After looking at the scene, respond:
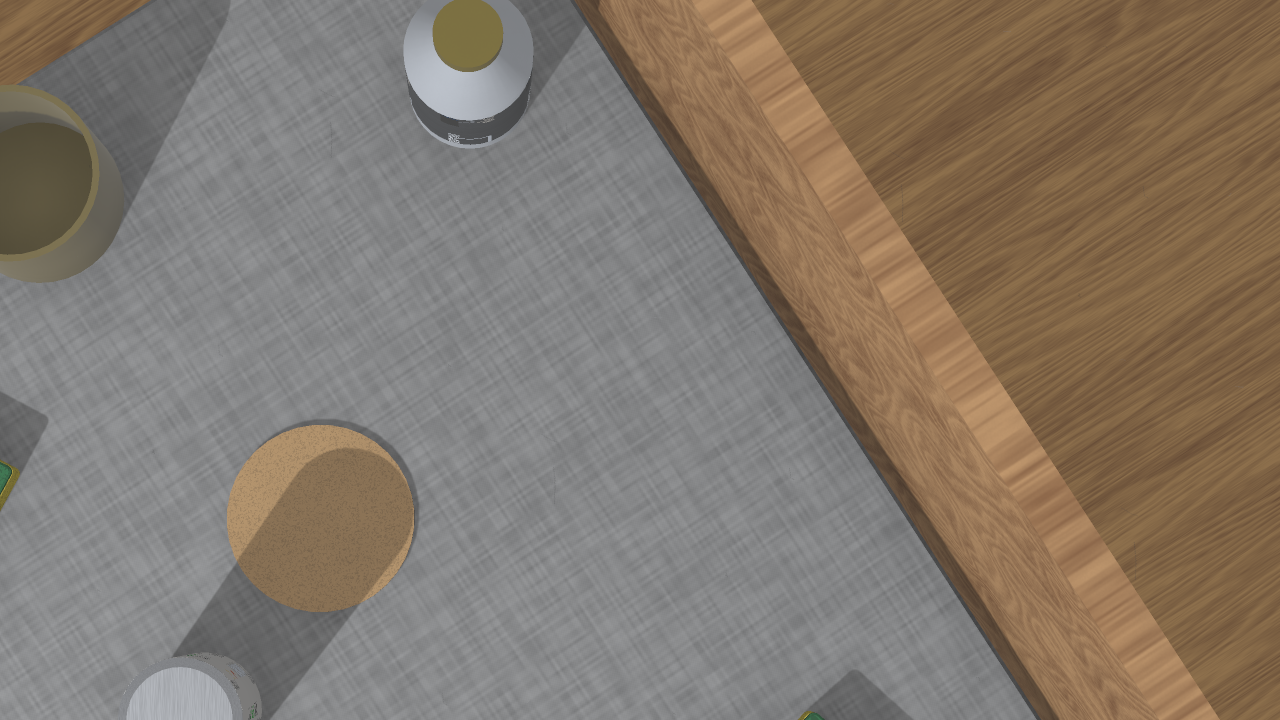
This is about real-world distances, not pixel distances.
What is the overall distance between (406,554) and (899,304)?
34.5 cm

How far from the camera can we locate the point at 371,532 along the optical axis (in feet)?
5.32

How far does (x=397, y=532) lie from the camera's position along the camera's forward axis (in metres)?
1.62

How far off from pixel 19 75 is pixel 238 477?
2.546 ft

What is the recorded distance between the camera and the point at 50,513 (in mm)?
1621

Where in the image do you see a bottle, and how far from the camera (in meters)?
[469,69], 1.484 meters

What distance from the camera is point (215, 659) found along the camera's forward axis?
154.9cm

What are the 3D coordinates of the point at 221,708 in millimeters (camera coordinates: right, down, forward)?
(-178, 148, 1485)

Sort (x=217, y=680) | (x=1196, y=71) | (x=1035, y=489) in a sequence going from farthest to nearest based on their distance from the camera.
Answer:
1. (x=1196, y=71)
2. (x=217, y=680)
3. (x=1035, y=489)

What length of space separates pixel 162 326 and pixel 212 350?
26 mm

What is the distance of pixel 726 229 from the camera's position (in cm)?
170.5

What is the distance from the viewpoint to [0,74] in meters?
2.32

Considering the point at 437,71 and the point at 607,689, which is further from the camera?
the point at 607,689

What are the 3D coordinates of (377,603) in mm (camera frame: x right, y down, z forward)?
(-122, 113, 1625)

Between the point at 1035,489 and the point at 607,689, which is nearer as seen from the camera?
the point at 1035,489

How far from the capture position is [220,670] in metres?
1.50

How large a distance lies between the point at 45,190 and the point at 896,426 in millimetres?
411

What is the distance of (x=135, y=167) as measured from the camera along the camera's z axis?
1.63 meters
